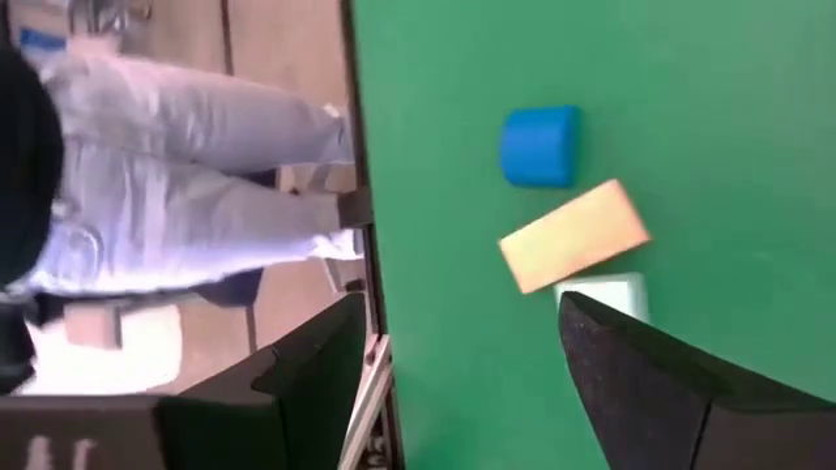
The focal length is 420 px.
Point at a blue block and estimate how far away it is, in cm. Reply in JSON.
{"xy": [541, 144], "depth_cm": 19.7}
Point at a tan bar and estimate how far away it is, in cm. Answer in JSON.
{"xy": [574, 235], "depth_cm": 19.7}
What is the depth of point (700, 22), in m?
0.172
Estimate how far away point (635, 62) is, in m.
0.188
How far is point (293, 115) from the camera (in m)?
0.644
